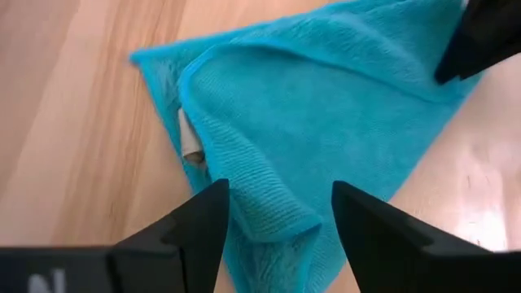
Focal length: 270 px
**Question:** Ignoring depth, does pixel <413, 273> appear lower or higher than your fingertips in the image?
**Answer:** lower

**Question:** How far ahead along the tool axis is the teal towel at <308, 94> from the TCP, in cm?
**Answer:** 6.7

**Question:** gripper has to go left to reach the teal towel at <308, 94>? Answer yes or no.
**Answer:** no

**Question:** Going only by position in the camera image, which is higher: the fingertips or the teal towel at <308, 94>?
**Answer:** the teal towel at <308, 94>

